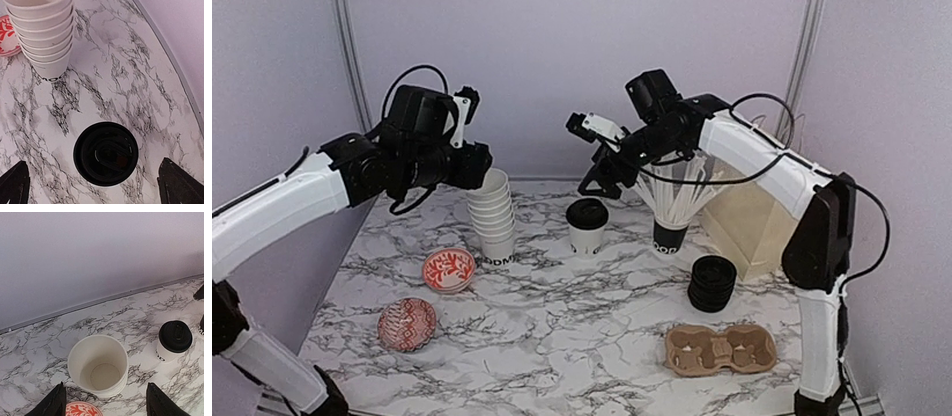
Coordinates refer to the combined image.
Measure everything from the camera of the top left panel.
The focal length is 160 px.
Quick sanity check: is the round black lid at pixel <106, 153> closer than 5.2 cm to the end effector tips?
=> Nope.
